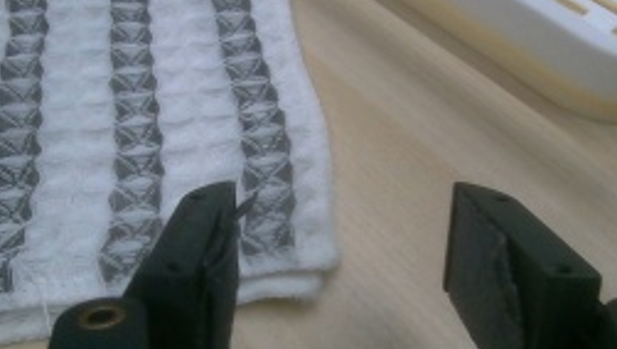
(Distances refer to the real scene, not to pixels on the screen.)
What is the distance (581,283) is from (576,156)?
0.334ft

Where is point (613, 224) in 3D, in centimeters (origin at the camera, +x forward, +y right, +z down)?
(14.7, 8.3, 1.4)

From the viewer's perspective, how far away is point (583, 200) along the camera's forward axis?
15.1cm

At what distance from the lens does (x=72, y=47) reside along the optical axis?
0.577 ft

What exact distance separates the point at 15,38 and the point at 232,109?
0.262 feet

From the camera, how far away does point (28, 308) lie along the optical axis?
0.129 m

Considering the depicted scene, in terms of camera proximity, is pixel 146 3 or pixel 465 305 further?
pixel 146 3

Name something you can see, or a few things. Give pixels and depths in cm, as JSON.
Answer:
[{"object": "towel", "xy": [79, 77], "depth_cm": 16.9}]

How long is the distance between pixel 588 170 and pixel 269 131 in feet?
0.307

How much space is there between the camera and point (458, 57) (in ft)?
0.586

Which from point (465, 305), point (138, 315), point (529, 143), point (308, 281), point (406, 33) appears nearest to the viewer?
point (138, 315)

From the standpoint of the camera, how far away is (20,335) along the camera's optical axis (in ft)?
0.414

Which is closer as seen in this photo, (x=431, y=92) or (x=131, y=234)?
(x=131, y=234)

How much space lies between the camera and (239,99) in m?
0.166

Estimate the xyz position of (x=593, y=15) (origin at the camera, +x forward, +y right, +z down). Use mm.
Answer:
(173, 91, -51)

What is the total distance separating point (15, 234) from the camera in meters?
0.139

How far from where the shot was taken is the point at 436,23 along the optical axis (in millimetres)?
187

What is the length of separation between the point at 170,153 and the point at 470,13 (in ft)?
0.344
